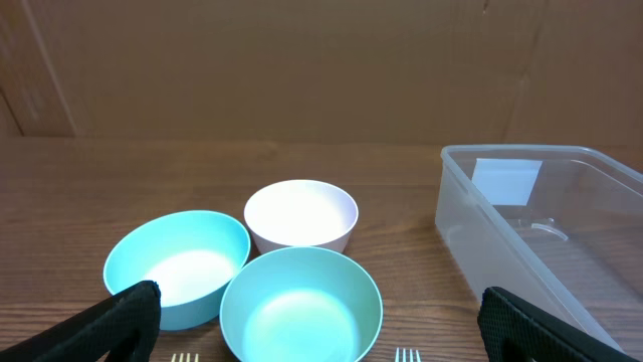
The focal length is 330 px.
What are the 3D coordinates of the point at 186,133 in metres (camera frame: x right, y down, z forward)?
(-0.256, -0.091, 0.607)

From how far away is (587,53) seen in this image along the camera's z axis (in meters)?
0.55

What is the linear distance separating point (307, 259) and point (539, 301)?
0.18 m

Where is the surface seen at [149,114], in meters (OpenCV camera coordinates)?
(-0.315, -0.123, 0.587)

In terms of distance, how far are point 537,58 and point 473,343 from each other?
51.1 centimetres

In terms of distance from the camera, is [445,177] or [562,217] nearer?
[445,177]

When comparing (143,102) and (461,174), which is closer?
(461,174)

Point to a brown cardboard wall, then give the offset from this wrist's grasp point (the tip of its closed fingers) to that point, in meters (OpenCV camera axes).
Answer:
(300, 69), offset (-0.037, -0.224, 0.459)

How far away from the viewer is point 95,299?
29.4cm

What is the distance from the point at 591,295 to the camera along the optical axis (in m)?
0.31

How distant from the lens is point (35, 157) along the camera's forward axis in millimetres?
533

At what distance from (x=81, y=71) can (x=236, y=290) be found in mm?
521

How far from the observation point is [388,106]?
1.941 ft

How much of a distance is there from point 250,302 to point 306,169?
280 mm

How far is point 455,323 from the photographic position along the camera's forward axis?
28.5 cm

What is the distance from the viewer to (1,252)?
0.34 metres

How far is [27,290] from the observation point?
0.30 m

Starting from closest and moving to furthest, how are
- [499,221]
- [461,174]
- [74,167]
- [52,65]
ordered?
[499,221], [461,174], [74,167], [52,65]
